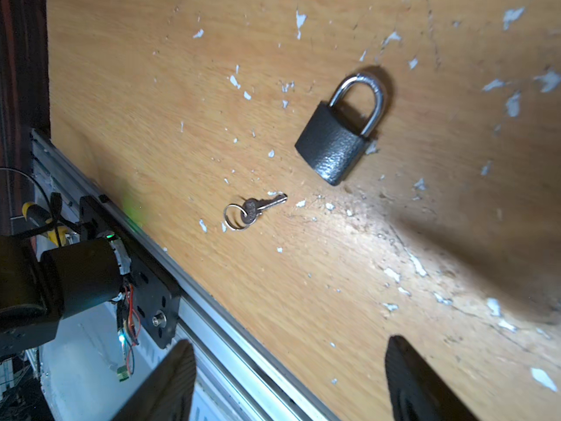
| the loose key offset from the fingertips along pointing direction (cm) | 11.0 |
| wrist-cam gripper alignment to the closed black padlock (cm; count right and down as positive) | 2.6, -3.9 |
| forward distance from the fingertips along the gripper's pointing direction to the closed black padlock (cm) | 7.7 |
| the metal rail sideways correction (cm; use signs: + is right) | -5.1 |
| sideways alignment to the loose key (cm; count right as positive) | -2.0 |
